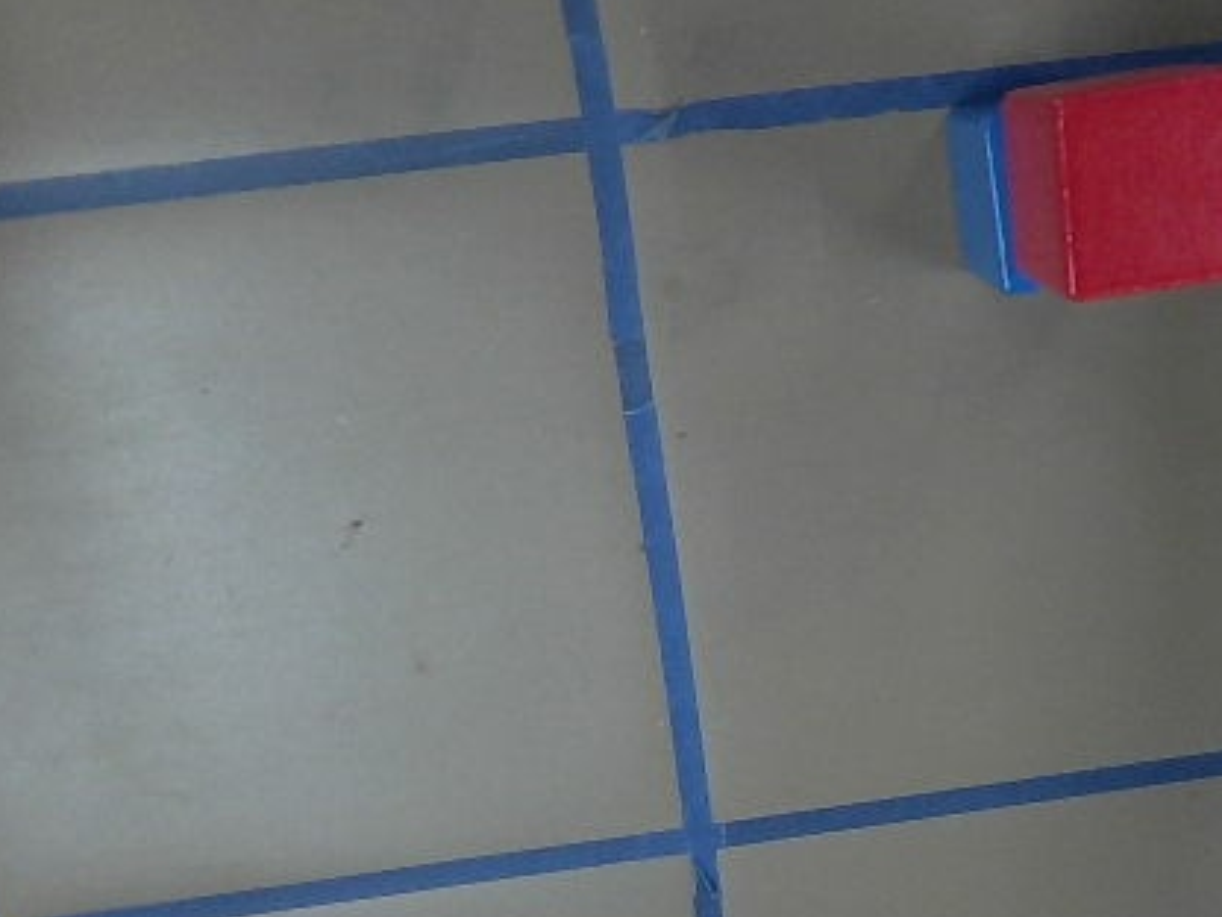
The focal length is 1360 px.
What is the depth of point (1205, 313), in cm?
43.9
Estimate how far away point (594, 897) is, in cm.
48.7
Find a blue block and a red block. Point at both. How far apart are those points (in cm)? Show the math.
Blue block: pixel (979, 183), depth ≈ 38.5 cm
Red block: pixel (1129, 168), depth ≈ 32.6 cm
Offset across the image ≈ 3.0 cm
Depth offset = 38.5 − 32.6 = 5.9 cm
Distance = √(offset across the image² + depth offset²) = √(3.0² + 5.9²) = 6.6 cm
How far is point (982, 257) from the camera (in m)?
0.40
